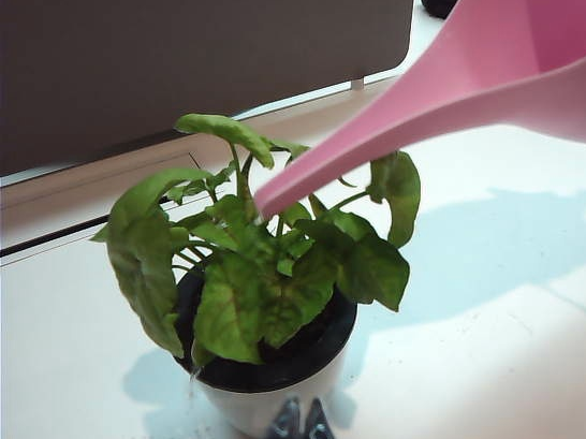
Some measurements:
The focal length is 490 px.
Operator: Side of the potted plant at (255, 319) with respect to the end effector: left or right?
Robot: Left
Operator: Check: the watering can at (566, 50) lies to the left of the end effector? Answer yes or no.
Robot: No
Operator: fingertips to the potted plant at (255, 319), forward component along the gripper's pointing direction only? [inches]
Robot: 4.8 in
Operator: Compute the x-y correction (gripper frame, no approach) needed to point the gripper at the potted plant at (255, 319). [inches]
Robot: 1.6 in left, then 3.2 in down
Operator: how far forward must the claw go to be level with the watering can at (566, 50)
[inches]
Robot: 13.1 in
